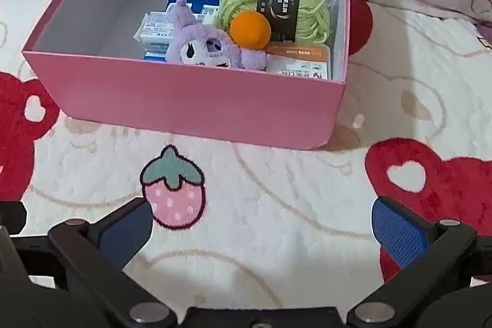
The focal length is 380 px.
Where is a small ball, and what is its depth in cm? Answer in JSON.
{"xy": [250, 31], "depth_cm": 35.1}
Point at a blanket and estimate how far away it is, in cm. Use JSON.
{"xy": [291, 222], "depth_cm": 31.1}
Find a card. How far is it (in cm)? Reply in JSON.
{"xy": [301, 63], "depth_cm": 37.2}
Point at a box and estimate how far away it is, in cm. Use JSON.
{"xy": [188, 97], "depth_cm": 30.6}
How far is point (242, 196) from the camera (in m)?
0.326
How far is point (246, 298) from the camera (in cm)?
27.2
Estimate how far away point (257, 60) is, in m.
0.348
